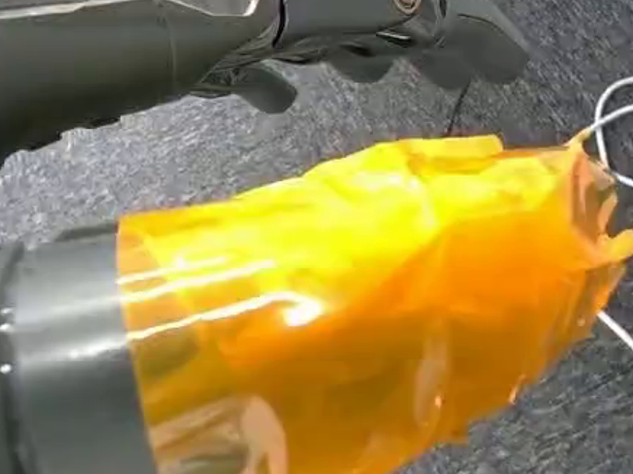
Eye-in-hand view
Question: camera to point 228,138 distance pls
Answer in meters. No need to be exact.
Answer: 1.17m

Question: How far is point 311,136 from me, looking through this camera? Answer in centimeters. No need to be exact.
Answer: 111cm

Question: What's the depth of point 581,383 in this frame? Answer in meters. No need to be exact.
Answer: 0.72m

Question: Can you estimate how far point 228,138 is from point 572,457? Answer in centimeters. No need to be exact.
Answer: 79cm

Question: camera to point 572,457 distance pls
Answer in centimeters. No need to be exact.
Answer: 69cm

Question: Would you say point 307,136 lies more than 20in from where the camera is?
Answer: yep

